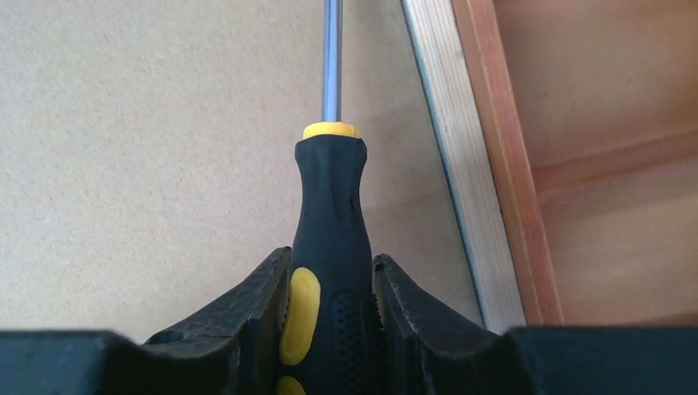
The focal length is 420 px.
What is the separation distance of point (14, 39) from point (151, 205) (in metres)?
0.092

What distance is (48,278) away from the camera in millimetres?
198

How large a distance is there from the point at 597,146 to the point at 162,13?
175 mm

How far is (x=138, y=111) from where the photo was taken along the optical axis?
17.5cm

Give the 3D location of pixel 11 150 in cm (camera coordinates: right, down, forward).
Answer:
(-15.6, -2.2, 18.8)

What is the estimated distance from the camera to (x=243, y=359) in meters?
0.076

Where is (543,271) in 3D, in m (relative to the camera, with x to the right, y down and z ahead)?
(0.057, 0.022, 0.124)

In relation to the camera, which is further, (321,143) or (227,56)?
(227,56)

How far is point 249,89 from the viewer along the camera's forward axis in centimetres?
16.6

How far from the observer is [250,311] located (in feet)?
0.295

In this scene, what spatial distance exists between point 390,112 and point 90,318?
6.84 inches

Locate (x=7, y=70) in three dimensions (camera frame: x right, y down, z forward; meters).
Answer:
(-0.151, -0.056, 0.181)

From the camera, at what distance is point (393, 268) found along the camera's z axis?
12.4cm

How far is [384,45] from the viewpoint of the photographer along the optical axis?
156 mm

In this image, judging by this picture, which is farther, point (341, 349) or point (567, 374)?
point (341, 349)

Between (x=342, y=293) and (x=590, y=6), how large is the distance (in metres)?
0.133

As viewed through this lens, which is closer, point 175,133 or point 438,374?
point 438,374

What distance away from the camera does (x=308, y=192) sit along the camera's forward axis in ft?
0.376

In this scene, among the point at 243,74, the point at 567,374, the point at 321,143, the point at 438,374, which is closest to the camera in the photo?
the point at 567,374

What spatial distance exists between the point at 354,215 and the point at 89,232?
5.69 inches

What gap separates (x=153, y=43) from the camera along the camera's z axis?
169mm

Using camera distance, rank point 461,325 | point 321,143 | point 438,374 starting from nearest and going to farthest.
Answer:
point 438,374
point 461,325
point 321,143

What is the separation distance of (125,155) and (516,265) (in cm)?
16.6
